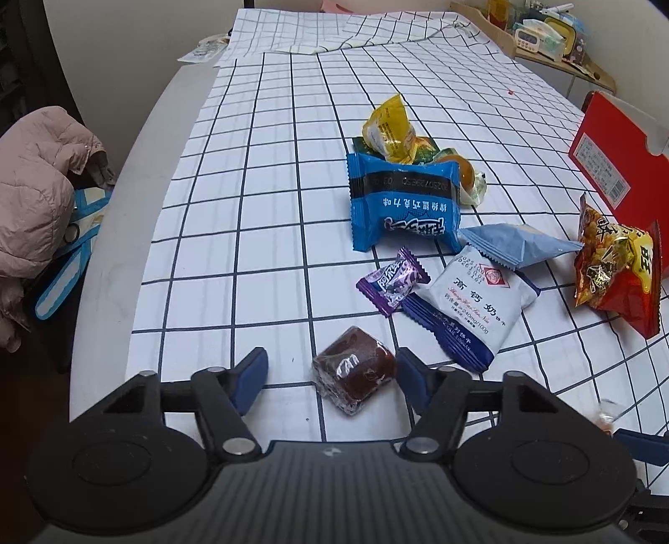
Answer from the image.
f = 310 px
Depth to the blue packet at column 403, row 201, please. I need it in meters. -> 0.189 m
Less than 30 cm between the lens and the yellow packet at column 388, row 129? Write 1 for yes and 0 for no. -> 1
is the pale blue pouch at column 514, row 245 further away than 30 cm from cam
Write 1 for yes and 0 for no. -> 0
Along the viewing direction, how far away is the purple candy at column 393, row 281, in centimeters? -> 18.7 cm
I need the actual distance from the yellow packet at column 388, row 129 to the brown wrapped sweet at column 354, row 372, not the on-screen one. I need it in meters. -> 0.185 m
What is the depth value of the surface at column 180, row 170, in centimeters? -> 26.6 cm
